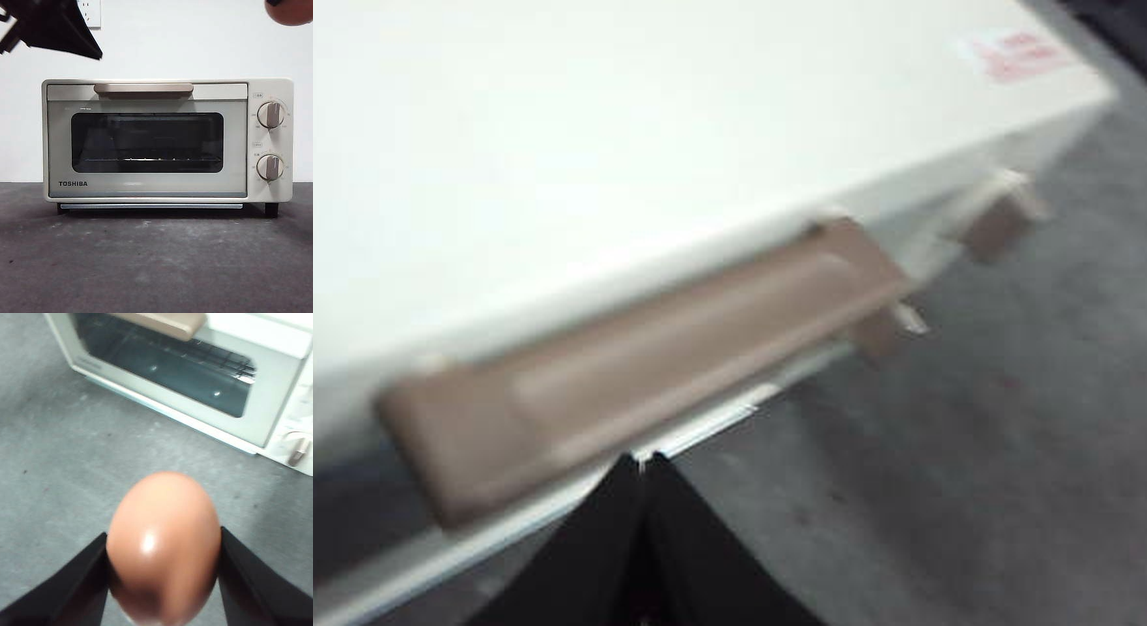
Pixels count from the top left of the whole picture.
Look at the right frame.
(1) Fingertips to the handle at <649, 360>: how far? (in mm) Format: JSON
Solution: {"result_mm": 60}
